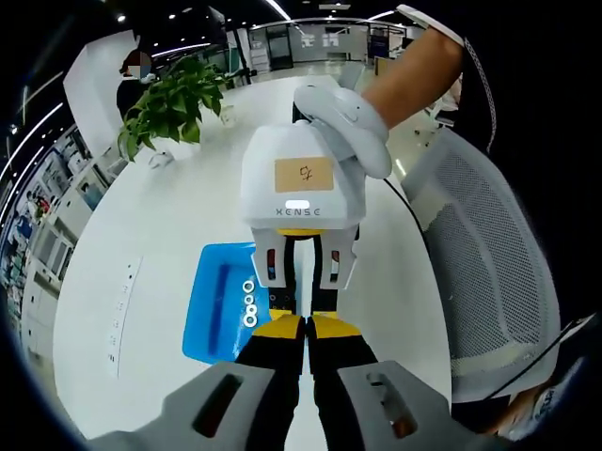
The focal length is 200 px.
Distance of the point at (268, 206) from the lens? 83 millimetres
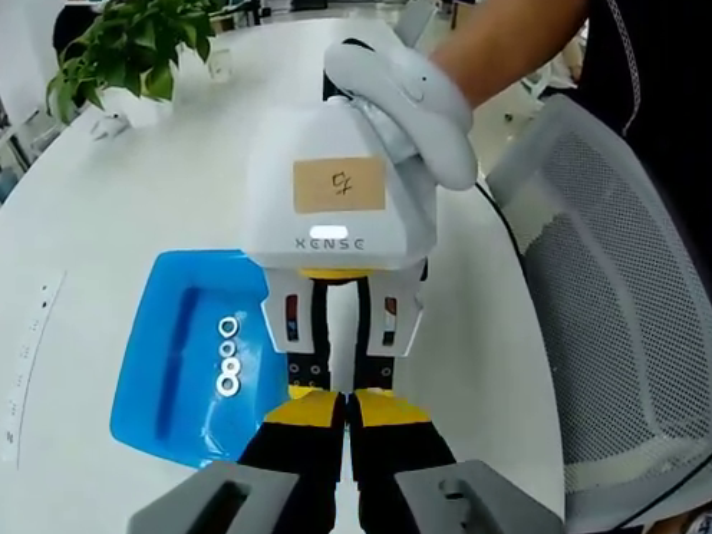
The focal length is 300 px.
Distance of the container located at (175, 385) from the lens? 210 millimetres
